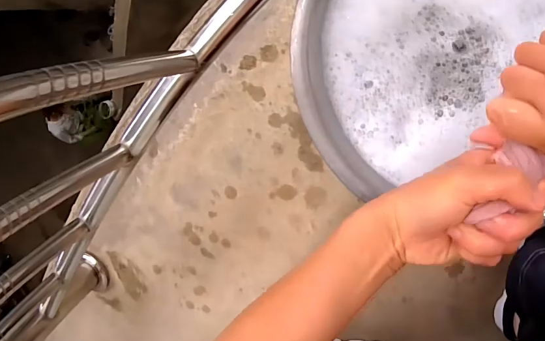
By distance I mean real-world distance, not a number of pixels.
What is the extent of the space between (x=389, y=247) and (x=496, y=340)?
0.446 m

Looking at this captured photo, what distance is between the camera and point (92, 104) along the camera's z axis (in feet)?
9.602

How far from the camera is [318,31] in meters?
0.384

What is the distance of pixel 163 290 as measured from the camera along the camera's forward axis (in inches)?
26.63

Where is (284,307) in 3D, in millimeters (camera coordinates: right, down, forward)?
(6, 90, 258)

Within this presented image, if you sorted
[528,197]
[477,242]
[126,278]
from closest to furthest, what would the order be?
1. [528,197]
2. [477,242]
3. [126,278]

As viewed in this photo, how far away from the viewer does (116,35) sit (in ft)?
7.893

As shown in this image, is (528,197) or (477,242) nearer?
(528,197)

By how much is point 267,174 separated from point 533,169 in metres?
0.382

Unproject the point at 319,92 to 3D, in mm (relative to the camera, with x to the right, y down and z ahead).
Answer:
(45, -78, 399)

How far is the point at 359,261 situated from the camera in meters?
0.255

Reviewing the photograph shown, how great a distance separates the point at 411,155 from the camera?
41.1cm

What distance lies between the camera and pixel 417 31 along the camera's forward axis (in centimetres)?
37.4

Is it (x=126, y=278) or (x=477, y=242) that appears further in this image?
(x=126, y=278)

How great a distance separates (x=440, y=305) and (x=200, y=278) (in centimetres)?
38.5

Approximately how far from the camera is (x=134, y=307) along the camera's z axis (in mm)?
714

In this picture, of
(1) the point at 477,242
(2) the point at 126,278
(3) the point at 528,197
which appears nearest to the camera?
(3) the point at 528,197

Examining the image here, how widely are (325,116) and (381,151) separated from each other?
73 mm

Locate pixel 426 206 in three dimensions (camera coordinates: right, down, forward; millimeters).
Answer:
(92, 22, 228)

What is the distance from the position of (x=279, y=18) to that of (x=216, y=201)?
269mm

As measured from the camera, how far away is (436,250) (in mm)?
248

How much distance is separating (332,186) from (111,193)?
0.282 m
